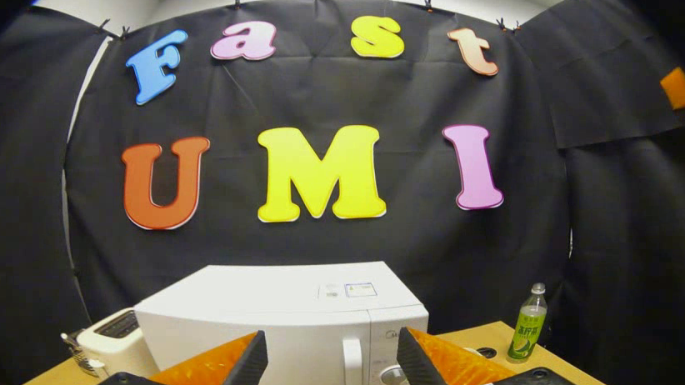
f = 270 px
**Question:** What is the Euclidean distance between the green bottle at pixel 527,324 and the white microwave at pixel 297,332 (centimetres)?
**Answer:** 41.6

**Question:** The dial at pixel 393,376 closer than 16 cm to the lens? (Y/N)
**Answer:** N.

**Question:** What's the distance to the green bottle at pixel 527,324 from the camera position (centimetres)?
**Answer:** 34.4

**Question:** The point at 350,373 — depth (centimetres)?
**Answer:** 24.6

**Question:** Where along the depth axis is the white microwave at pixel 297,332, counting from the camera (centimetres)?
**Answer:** 25.4

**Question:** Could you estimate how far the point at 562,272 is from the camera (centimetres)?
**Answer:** 64.3

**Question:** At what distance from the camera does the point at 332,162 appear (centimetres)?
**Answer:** 71.0

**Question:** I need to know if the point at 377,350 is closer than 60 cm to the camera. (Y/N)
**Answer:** Y.

